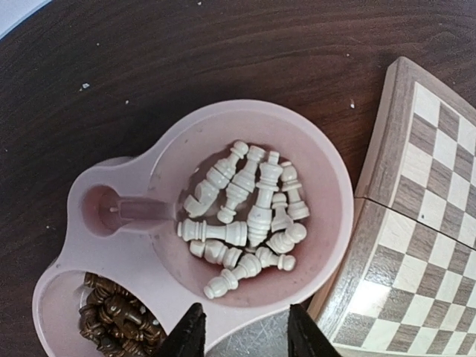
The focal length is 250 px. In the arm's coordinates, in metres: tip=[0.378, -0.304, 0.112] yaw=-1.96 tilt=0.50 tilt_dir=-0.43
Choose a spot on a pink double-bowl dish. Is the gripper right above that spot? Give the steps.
Pink double-bowl dish: at (141, 254)
Going straight down, the gripper lands at: (245, 272)
Offset right in the picture ≈ -0.065 m
Offset up in the picture ≈ 0.013 m
Picture right, in the arm's axes = (cos(yaw), sin(yaw)) = (cos(-1.96), sin(-1.96)) = (-0.379, -0.925)
Picture up, in the arm's axes = (-sin(yaw), cos(yaw)) = (0.925, -0.379)
Move = offset right × picture right + offset up × picture up = -0.065 × (-0.379, -0.925) + 0.013 × (0.925, -0.379) = (0.037, 0.055) m
Goal = tip + move = (0.378, -0.304) + (0.037, 0.055) = (0.415, -0.249) m
Length of the move = √(0.037² + 0.055²) = 0.066 m
Lined up (within 0.02 m)? 0.066 ≥ 0.02, so no
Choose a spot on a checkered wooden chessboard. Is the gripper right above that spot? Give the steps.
Checkered wooden chessboard: at (402, 297)
Going straight down, the gripper lands at: (245, 272)
Offset right in the picture ≈ 0.136 m
Offset up in the picture ≈ -0.037 m
Picture right, in the arm's axes = (cos(yaw), sin(yaw)) = (cos(-1.96), sin(-1.96)) = (-0.379, -0.925)
Picture up, in the arm's axes = (-sin(yaw), cos(yaw)) = (0.925, -0.379)
Move = offset right × picture right + offset up × picture up = 0.136 × (-0.379, -0.925) + (-0.037) × (0.925, -0.379) = (-0.086, -0.112) m
Goal = tip + move = (0.378, -0.304) + (-0.086, -0.112) = (0.292, -0.416) m
Length of the move = √((-0.086)² + (-0.112)²) = 0.141 m
Lined up (within 0.02 m)? 0.141 ≥ 0.02, so no
